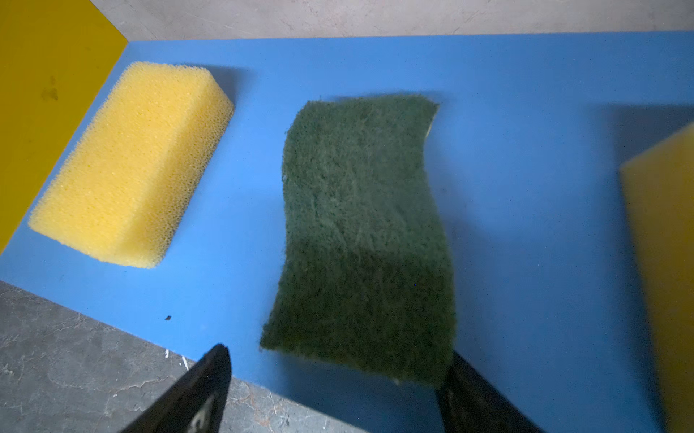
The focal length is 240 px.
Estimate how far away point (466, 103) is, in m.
0.13
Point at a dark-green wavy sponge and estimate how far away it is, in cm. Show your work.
Pixel: (360, 233)
Edge pixels: (353, 368), (387, 94)
Size in the image = √((387 - 353)² + (368 - 94)²) = 276 px
Actual size ≈ 11.1 cm
Depth = focal length · actual size / size in the image = 240 · 11.1 / 276 = 9.7 cm
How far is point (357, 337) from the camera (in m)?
0.09
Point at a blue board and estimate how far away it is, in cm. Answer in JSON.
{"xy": [526, 112], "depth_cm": 12.3}
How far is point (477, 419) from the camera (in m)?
0.07
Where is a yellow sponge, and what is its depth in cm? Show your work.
Pixel: (131, 164)
Edge pixels: (88, 255), (180, 65)
Size in the image = √((180 - 88)² + (255 - 65)²) = 211 px
Actual size ≈ 11.2 cm
Depth = focal length · actual size / size in the image = 240 · 11.2 / 211 = 12.7 cm
